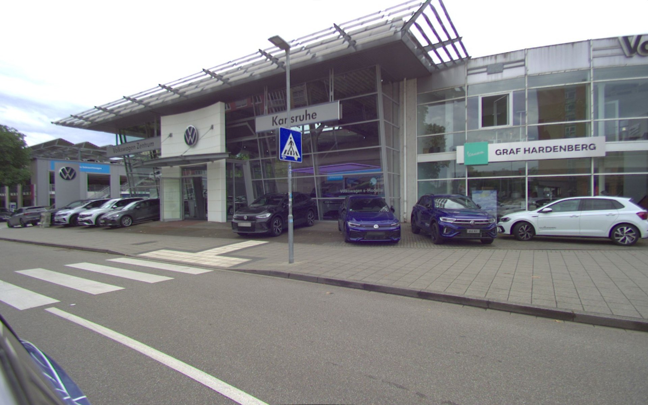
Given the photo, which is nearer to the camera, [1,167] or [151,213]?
[151,213]

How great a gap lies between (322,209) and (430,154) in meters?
5.86

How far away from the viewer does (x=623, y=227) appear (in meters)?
9.75

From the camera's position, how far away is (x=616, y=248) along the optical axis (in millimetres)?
9018

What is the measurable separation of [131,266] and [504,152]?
13749mm

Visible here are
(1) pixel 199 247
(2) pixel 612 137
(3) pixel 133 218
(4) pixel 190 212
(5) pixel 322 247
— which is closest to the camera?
(5) pixel 322 247

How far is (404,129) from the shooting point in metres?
15.8

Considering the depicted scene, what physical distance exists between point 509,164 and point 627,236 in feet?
19.0

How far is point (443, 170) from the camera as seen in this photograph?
58.7 ft

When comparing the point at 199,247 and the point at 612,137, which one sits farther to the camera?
the point at 612,137

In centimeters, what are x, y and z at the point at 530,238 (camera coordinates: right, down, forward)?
(692, 119, 1104)

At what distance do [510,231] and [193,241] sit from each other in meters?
11.3

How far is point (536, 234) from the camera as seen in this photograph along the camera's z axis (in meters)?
11.0

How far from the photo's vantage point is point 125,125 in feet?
79.4

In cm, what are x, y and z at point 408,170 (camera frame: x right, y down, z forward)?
(423, -140, 1588)

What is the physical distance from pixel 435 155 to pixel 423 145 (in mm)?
1282

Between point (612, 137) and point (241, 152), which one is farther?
point (241, 152)

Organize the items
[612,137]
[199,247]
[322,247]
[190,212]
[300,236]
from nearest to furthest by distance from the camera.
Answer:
[322,247], [199,247], [300,236], [612,137], [190,212]

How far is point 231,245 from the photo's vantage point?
11.5 metres

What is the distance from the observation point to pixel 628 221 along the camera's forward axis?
984 cm

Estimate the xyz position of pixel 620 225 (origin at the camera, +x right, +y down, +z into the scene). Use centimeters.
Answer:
(875, 69, 977)

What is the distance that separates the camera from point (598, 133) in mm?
13953

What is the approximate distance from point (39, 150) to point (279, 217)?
54800mm
